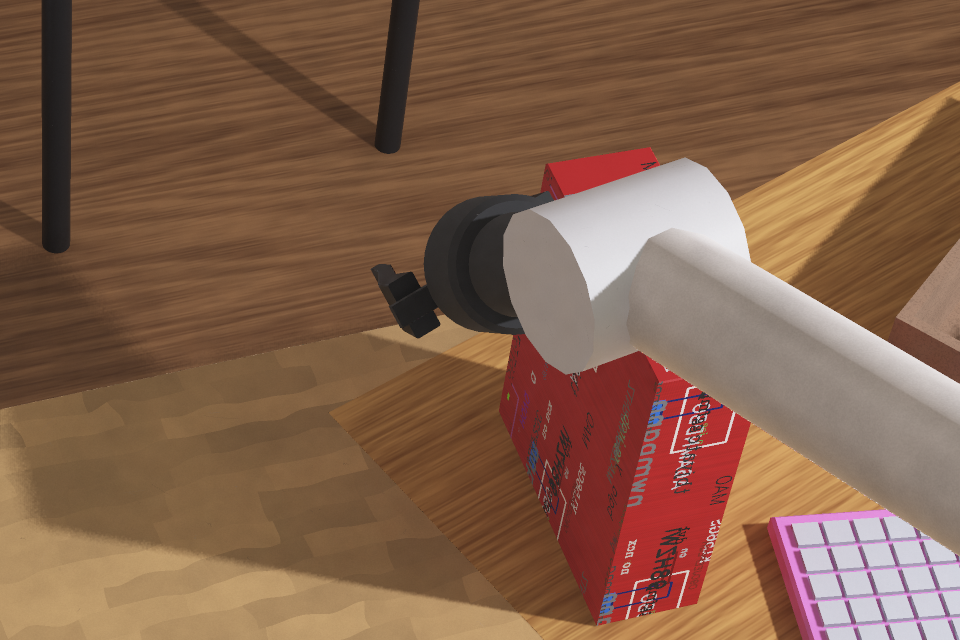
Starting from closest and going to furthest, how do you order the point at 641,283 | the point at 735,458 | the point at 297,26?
the point at 641,283 → the point at 735,458 → the point at 297,26

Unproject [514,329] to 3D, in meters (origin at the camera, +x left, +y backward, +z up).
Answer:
(-0.015, -1.149, -0.004)

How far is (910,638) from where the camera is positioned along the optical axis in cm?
149.1

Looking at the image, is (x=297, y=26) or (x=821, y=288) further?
(x=297, y=26)

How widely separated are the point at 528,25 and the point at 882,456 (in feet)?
6.891

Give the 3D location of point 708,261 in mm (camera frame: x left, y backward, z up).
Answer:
(-85, -975, 22)

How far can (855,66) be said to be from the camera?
9.785 feet

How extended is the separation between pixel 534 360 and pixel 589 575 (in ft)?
0.420

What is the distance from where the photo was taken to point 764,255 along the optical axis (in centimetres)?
171.3

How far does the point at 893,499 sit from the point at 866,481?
0.013 m

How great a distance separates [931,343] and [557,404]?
0.246 metres

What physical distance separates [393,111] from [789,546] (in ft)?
4.252

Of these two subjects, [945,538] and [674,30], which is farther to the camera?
[674,30]

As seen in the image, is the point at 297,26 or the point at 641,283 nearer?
the point at 641,283

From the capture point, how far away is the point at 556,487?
1515 millimetres

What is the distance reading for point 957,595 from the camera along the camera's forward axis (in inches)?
59.69

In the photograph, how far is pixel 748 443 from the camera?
1.600 meters

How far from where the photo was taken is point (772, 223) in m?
1.734

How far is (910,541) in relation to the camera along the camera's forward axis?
5.051ft

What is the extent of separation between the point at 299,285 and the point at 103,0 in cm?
47.3

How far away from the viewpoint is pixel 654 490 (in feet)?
4.624

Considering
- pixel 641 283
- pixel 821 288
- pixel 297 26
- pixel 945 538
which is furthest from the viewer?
pixel 297 26

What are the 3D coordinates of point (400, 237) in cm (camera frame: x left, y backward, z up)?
(8.2, -271.0, 8.5)
